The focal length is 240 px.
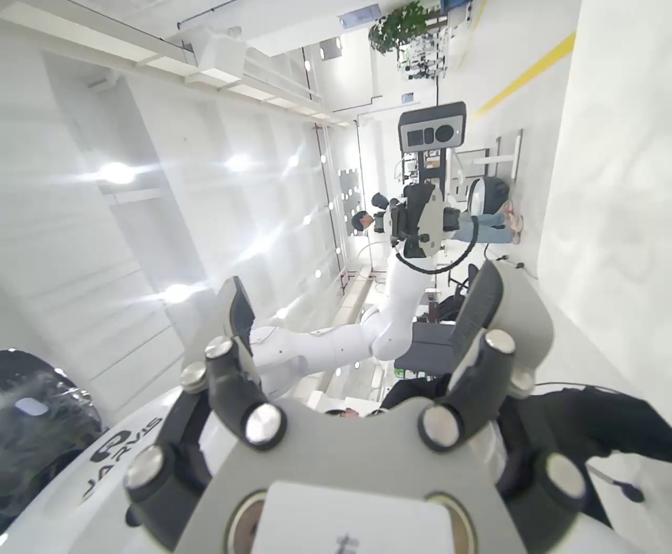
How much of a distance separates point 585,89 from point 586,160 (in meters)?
0.105

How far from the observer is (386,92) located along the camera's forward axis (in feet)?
18.944

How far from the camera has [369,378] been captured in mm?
5108

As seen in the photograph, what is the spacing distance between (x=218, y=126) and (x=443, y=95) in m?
4.962

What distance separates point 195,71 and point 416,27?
3991 mm

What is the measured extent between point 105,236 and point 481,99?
5859 millimetres

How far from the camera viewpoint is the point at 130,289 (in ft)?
11.677

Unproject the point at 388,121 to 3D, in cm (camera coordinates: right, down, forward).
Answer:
(82.6, -353.9, 600.8)

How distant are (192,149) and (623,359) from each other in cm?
515.0

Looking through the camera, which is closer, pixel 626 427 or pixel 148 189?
pixel 626 427

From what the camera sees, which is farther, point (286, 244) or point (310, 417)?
point (286, 244)

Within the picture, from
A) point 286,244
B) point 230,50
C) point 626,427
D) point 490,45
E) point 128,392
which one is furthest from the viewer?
point 286,244

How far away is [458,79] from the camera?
4.710 m

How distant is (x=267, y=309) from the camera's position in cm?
511.3

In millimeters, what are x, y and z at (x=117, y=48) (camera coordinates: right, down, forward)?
(-3320, -2935, 3231)

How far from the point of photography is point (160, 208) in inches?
143.43

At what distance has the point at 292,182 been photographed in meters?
5.697

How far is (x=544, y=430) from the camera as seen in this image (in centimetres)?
6.4

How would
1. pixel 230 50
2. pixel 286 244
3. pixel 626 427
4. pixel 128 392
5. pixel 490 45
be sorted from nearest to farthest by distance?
pixel 626 427 < pixel 490 45 < pixel 128 392 < pixel 230 50 < pixel 286 244

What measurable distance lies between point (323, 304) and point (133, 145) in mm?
4943

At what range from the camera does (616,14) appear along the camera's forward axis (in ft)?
0.900

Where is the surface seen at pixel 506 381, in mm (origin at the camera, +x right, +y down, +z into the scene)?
(41, 34, 64)

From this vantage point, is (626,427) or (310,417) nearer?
(310,417)
